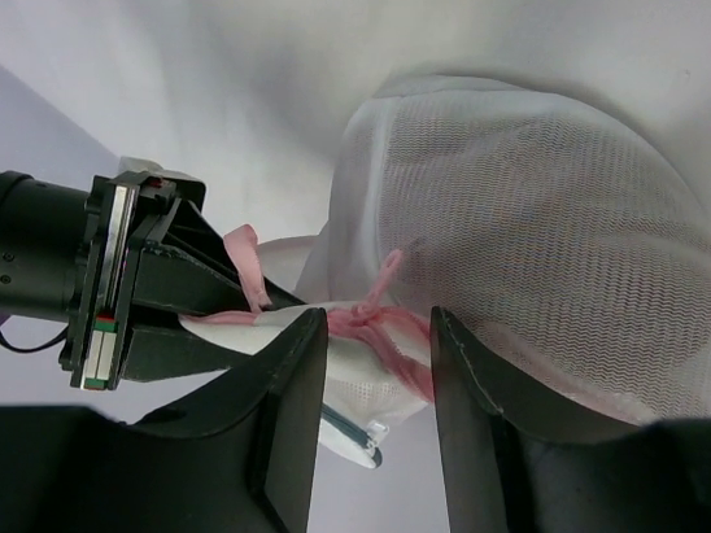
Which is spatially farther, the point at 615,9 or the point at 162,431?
the point at 615,9

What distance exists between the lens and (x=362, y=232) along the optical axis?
0.608ft

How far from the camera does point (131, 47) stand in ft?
1.15

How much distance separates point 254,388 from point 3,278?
155 millimetres

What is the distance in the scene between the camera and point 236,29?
255mm

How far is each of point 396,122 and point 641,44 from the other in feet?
0.26

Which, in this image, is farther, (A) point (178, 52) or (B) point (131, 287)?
(A) point (178, 52)

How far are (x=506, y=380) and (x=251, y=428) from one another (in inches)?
1.82

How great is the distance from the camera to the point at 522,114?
0.16 metres

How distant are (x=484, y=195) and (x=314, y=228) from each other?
254 mm

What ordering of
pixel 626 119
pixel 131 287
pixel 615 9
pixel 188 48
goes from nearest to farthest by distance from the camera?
1. pixel 615 9
2. pixel 626 119
3. pixel 131 287
4. pixel 188 48

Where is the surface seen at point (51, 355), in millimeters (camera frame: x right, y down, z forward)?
(-336, 99, 571)

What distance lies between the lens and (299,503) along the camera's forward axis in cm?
9.9

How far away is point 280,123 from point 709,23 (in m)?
0.23

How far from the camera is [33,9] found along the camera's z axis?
0.41 meters

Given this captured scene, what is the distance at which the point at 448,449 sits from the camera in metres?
0.11

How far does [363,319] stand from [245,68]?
0.18 m

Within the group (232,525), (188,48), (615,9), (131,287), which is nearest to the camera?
(232,525)

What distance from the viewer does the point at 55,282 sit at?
193 mm

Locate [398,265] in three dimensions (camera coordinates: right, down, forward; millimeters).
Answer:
(14, 0, 167)

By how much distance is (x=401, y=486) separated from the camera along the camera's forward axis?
24.74 inches

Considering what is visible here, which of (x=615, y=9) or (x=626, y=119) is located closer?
(x=615, y=9)

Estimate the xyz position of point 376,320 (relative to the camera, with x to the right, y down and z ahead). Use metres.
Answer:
(0.007, 0.017, 0.158)
